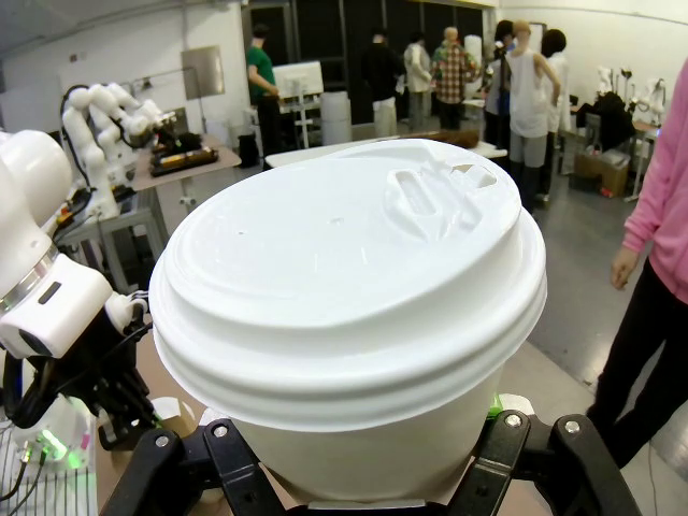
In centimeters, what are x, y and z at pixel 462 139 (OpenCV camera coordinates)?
(69.2, -74.4, 214.1)

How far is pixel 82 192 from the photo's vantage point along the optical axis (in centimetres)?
217.0

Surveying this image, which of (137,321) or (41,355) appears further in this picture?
(137,321)

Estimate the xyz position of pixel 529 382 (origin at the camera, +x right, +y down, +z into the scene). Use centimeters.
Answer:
(87.4, 54.8, 165.6)

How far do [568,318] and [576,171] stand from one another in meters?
2.786

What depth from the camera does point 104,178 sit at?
1777 mm

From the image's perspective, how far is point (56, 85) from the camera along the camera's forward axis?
13.668ft

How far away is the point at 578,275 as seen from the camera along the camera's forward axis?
2.336m

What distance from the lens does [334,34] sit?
5607 millimetres

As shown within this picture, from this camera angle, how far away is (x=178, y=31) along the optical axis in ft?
15.471

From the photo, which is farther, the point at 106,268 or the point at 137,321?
the point at 106,268

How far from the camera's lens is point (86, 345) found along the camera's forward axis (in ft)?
0.807

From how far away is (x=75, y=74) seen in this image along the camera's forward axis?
4.255 metres

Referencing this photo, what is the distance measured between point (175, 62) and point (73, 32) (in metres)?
1.761

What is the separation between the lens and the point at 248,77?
12.407 feet

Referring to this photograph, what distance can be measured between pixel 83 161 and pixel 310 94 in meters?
3.587

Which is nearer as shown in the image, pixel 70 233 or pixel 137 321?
pixel 137 321

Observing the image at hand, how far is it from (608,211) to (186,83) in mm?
5785

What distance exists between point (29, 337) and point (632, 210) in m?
4.382

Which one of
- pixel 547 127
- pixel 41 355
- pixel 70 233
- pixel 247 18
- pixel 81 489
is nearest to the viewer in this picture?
pixel 41 355

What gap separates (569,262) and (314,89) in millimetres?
3697

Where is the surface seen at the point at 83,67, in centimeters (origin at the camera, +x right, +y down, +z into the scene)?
(-381.6, -290.8, 426.2)

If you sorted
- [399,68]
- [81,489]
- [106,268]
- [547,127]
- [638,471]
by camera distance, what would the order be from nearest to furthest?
[81,489]
[638,471]
[106,268]
[547,127]
[399,68]
